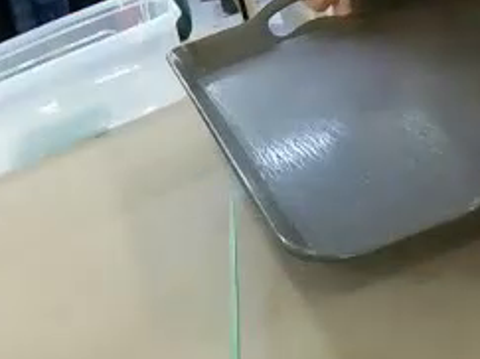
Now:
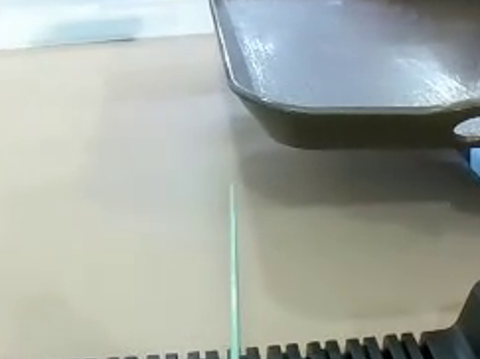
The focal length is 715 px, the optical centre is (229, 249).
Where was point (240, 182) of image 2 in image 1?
[271, 275]
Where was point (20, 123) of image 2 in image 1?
[38, 264]
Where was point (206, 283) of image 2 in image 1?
out of view
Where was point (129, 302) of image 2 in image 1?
out of view
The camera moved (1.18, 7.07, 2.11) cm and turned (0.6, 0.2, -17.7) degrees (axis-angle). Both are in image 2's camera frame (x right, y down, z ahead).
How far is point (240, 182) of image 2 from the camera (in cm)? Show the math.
Same point in image 1: (271, 275)
Lens distortion: small
Without the rotation = (271, 275) rotated by (-0.6, -0.2, 17.7) degrees = (258, 294)
Shift in y = 294 - 182 = 112 px
Pixels from centre = 294 - 249 = 45 px
Depth = (focal length · move down - pixels from centre · move ahead) / shift = (715 · 7.07 - 45 · 2.11) / 112 = (5055.05 - 94.95) / 112 = 4960.1 / 112 = 44.3 cm
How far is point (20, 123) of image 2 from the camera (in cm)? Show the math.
Same point in image 1: (38, 264)
Lens distortion: too large to triangulate
Depth by eye ≈ 55.1 cm
